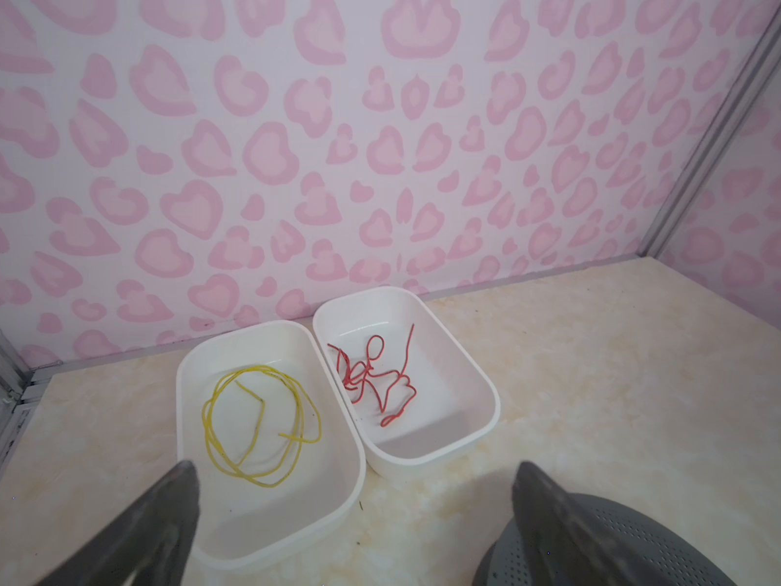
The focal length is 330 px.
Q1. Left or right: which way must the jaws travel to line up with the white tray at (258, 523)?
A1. left

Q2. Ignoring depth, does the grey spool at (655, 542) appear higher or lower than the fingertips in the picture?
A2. lower

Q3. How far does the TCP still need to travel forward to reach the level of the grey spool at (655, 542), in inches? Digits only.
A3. 3

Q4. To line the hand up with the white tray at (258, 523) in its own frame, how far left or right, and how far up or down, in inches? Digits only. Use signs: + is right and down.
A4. -3, 10

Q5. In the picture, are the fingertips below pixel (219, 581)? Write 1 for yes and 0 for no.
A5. 0

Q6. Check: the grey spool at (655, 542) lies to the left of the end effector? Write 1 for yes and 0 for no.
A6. 0

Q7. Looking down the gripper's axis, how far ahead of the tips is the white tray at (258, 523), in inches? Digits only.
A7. 5

